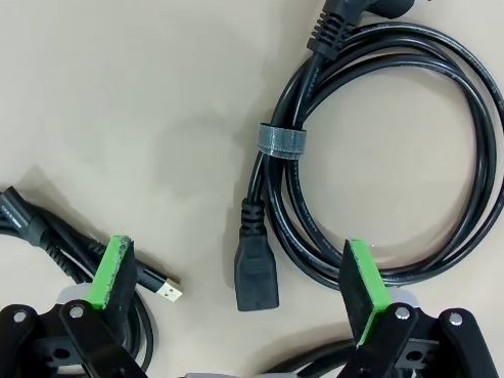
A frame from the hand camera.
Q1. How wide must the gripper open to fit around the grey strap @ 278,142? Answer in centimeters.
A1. 1.3 cm, roughly.

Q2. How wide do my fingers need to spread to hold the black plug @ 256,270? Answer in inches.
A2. About 0.7 in, judging by the image.

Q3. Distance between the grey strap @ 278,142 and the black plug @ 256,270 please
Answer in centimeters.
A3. It comes to 6.9 cm.

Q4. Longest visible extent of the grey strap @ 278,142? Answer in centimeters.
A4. It's 2.1 cm long.

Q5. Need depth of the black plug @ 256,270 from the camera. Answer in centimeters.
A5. The depth is 18.3 cm.

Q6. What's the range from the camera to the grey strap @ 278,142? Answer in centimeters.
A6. Close to 16.6 cm.

